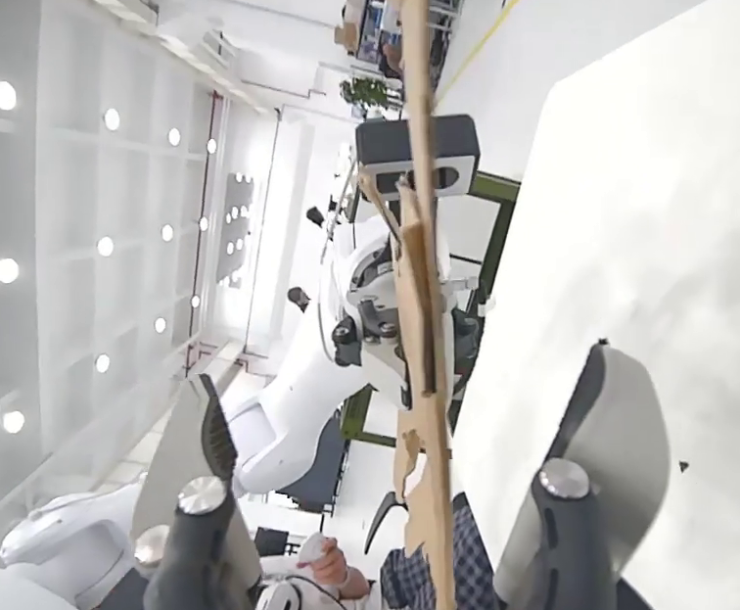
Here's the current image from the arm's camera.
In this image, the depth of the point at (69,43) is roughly 4.44 m.
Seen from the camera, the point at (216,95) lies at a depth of 6.40 m.
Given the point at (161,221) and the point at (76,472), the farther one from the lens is the point at (161,221).
